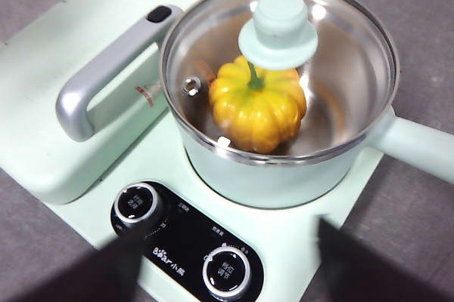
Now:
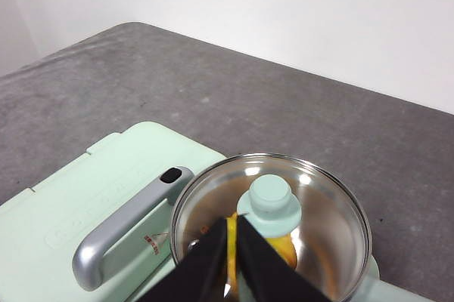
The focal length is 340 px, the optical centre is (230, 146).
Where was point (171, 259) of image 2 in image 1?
[169, 112]
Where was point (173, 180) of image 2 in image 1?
[162, 18]
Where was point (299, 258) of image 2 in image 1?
[308, 106]
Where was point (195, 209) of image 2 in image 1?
[191, 52]
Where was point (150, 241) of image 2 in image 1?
[142, 91]
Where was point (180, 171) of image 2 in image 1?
[170, 10]
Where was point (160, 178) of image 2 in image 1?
[147, 18]
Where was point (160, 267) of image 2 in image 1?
[157, 121]
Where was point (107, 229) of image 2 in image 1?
[89, 75]
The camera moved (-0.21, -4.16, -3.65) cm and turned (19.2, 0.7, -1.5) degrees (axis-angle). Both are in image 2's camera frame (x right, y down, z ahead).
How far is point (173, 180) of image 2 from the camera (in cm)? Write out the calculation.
In image 1: (162, 18)
Lens distortion: small
Corrected for the turn = (162, 18) rotated by (-19.2, -0.7, 1.5) degrees = (164, 136)
Disparity in y = 136 - 180 = -44 px
Pixels from centre = 136 - 146 = -10 px
Depth = (focal length * move down - pixels from centre * move ahead) / disparity = (340 * (-4.16) - (-10) * (-3.65)) / (-44) = (-1414.4 - 36.5) / (-44) = -1450.9 / (-44) = 33.0 cm
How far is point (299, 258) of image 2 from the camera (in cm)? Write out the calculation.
In image 1: (308, 106)
Lens distortion: small
Corrected for the turn = (308, 106) rotated by (-19.2, -0.7, 1.5) degrees = (304, 223)
Disparity in y = 223 - 258 = -35 px
Pixels from centre = 223 - 146 = 77 px
Depth = (focal length * move down - pixels from centre * move ahead) / disparity = (340 * (-4.16) - 77 * (-3.65)) / (-35) = (-1414.4 - (-281.05)) / (-35) = -1133.35 / (-35) = 32.4 cm
